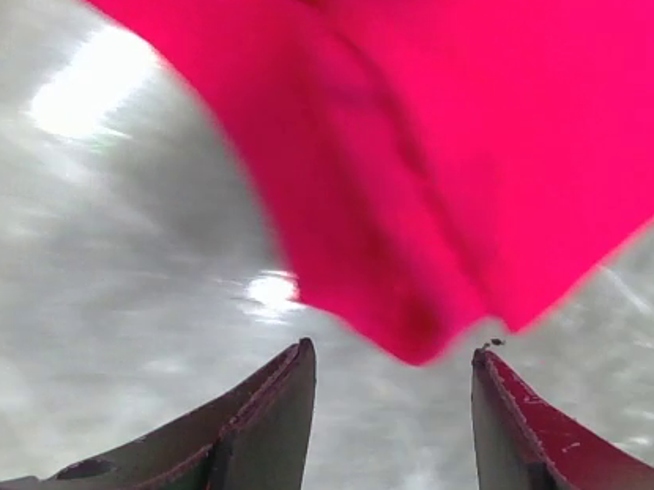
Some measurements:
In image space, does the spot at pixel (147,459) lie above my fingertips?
No.
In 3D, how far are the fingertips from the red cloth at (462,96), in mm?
78 millimeters, roughly.
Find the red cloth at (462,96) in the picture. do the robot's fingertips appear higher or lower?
In the picture, the robot's fingertips appear lower than the red cloth at (462,96).
